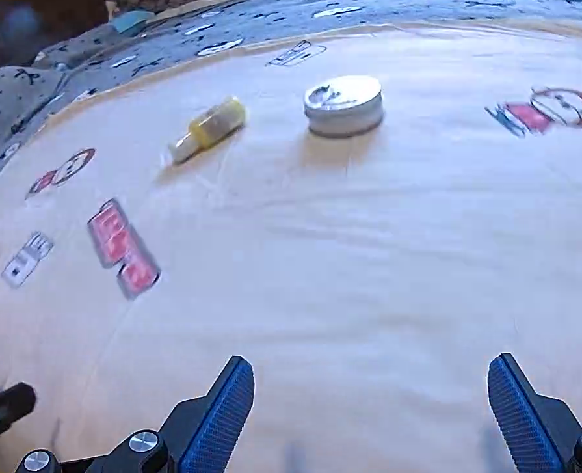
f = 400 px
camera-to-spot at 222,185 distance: 31.8 centimeters
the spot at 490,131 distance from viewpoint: 28.2 centimeters
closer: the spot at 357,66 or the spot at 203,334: the spot at 203,334
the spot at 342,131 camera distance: 32.0 centimeters
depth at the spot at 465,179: 24.5 centimeters
